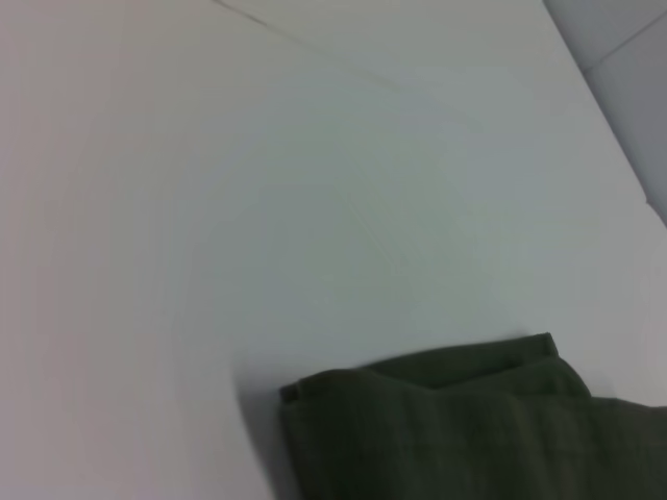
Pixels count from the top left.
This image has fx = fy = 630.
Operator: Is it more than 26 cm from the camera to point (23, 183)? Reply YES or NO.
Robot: NO
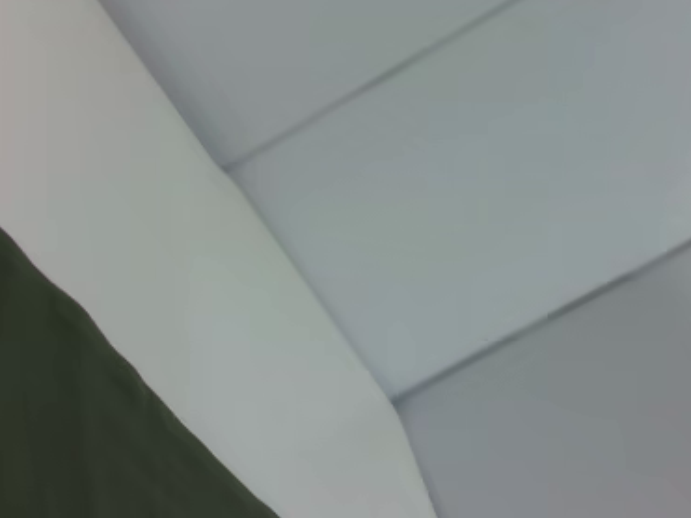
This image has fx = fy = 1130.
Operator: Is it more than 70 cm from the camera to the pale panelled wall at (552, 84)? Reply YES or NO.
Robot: YES
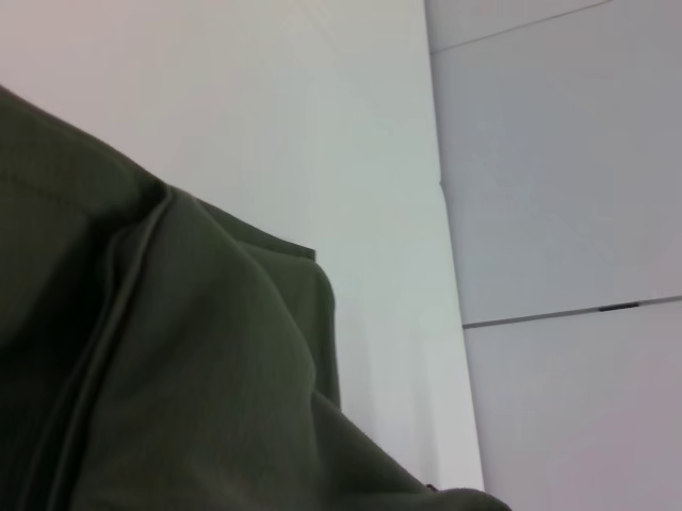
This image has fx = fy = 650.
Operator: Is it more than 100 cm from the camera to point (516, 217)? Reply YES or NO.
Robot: NO
